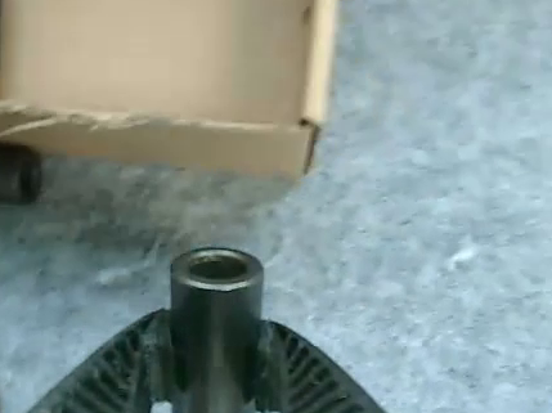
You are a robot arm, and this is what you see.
Depth comparison between the surface at [134, 355] and the surface at [112, 281]: which is farther?
Answer: The surface at [112, 281], by depth.
Tell me the distance from the camera to the surface at [400, 173].
Answer: Approximately 7.7 in.
does the surface at [212, 10] exceed 4 in in distance from the camera
Answer: yes
